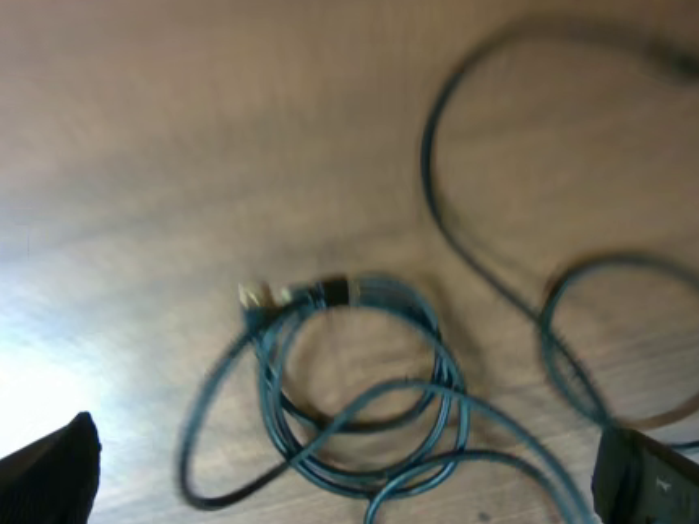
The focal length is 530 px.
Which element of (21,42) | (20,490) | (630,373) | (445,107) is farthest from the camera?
(21,42)

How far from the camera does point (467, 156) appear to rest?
12.30 inches

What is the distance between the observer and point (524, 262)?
30.2 cm

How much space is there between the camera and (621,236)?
30.0cm

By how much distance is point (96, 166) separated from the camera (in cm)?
32.6

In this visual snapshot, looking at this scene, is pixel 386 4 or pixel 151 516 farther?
pixel 386 4

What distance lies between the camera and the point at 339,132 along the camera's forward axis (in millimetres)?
319

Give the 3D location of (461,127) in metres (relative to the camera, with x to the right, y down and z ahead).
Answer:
(0.068, -0.081, 0.315)

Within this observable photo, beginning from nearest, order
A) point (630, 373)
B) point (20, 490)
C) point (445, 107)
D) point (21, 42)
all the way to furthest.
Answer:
point (20, 490) → point (630, 373) → point (445, 107) → point (21, 42)

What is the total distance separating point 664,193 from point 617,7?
0.12 metres

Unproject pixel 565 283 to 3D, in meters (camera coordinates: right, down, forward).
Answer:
(0.123, 0.012, 0.298)

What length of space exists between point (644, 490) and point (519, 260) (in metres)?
0.23

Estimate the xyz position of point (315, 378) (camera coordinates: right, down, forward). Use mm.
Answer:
(-19, 66, 300)

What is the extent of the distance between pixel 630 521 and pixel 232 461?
0.25 m

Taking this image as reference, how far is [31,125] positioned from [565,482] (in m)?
0.38

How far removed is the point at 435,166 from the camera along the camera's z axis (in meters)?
0.31

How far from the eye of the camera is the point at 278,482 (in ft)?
0.96

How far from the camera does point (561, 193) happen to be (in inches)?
12.04

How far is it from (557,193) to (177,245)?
0.23 meters

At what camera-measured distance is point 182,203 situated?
0.32 metres

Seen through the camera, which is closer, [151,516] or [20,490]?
[20,490]

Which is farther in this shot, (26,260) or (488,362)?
(26,260)

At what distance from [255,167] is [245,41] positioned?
84mm
